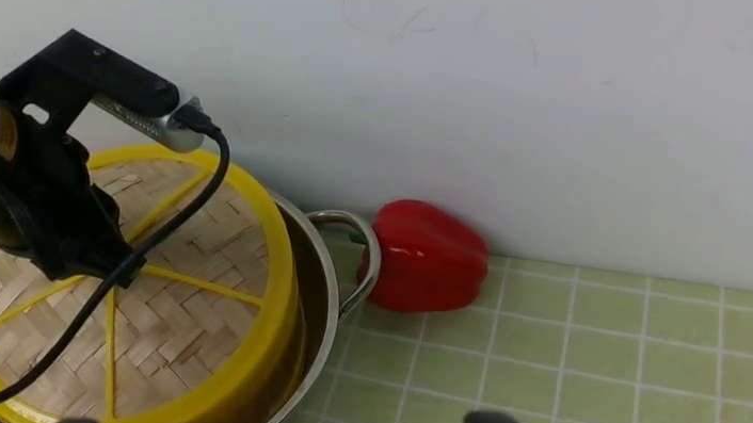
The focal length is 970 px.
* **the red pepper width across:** 77 mm
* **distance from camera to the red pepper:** 663 mm
